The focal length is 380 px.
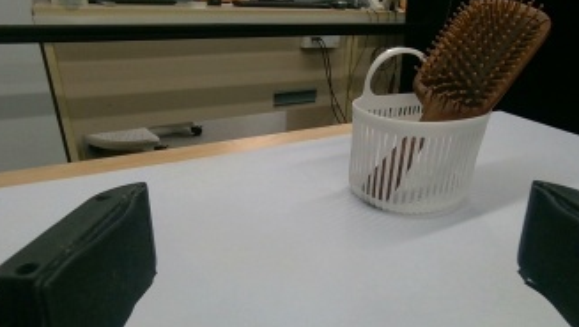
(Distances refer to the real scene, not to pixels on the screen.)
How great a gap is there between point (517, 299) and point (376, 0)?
1.843 meters

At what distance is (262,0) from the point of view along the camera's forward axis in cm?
173.4

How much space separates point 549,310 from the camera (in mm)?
252

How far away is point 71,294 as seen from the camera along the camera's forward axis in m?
0.060

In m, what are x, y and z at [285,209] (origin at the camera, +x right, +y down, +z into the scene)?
(-0.003, 0.044, 0.366)

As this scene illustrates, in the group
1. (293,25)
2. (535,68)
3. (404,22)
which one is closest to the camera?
(535,68)

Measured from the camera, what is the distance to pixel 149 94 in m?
1.408

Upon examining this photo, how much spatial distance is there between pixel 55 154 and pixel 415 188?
4.282ft

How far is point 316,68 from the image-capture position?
165.6 centimetres

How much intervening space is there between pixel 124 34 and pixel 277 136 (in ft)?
2.221

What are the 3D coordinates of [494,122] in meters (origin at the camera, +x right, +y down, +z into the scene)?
(0.348, -0.069, 0.646)

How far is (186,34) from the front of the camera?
1091 millimetres

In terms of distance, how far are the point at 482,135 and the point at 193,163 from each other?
31.1 centimetres

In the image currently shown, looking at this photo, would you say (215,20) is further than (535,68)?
Yes

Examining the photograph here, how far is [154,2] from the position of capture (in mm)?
1481

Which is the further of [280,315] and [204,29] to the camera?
[204,29]

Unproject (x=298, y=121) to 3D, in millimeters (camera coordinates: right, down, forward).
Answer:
(48, -230, 2098)

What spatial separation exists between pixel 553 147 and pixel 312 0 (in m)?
1.506

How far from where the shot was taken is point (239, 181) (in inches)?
16.48

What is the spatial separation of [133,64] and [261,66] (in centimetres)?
48.0

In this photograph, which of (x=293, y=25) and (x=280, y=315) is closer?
(x=280, y=315)

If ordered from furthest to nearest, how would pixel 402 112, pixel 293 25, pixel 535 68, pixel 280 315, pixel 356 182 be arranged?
pixel 293 25 → pixel 535 68 → pixel 402 112 → pixel 356 182 → pixel 280 315

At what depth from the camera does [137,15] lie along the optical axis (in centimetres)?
124.3
